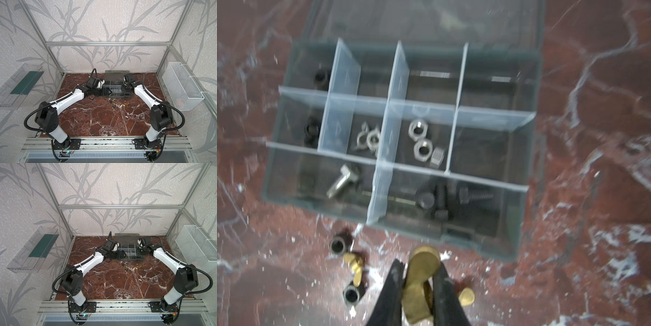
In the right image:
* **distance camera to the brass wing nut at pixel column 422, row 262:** 0.089 meters.
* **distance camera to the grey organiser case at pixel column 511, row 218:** 0.201 meters.
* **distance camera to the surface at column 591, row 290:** 0.217 meters.
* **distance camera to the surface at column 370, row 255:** 0.237 meters.
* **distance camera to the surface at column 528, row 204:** 0.230 meters.
